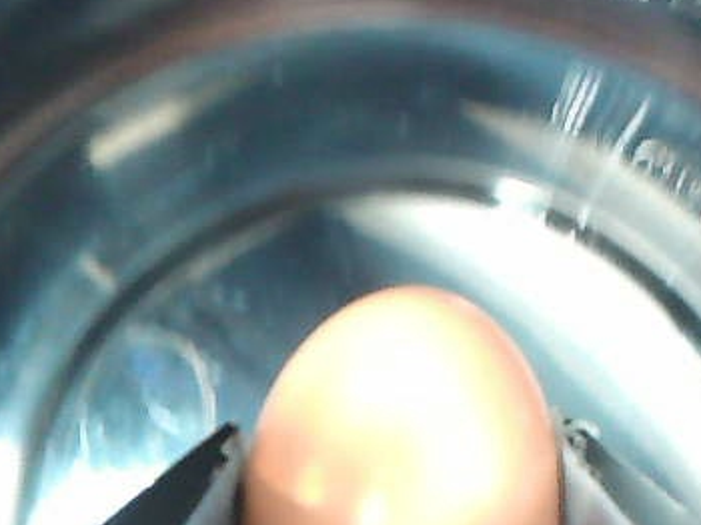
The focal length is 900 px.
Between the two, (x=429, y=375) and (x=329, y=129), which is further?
(x=329, y=129)

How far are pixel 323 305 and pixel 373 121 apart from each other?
3.5cm

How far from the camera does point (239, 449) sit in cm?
12.2

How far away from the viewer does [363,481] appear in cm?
10.5

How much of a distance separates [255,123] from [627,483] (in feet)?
0.275

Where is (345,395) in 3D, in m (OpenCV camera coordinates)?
(-0.001, 0.016, 0.111)

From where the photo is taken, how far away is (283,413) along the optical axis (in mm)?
115

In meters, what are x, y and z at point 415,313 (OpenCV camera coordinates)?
(0.009, 0.007, 0.120)

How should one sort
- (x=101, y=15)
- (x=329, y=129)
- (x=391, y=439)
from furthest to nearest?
(x=329, y=129), (x=101, y=15), (x=391, y=439)

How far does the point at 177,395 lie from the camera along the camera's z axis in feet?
0.545

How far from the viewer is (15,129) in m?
0.136

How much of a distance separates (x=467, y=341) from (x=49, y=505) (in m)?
0.088

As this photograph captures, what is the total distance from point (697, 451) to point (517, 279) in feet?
0.149

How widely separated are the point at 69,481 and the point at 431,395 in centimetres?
8.3

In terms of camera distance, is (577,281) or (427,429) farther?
(577,281)

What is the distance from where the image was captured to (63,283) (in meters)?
0.158

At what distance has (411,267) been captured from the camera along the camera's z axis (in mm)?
168

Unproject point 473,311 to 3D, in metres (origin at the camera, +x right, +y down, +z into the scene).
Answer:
(0.017, 0.007, 0.126)

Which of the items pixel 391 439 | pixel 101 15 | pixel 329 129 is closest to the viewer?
pixel 391 439

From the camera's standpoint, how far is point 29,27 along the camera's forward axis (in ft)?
0.403

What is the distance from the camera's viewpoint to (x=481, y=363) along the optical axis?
11.6cm

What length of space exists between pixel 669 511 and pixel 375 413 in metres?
0.036

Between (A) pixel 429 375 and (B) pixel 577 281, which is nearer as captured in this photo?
(A) pixel 429 375
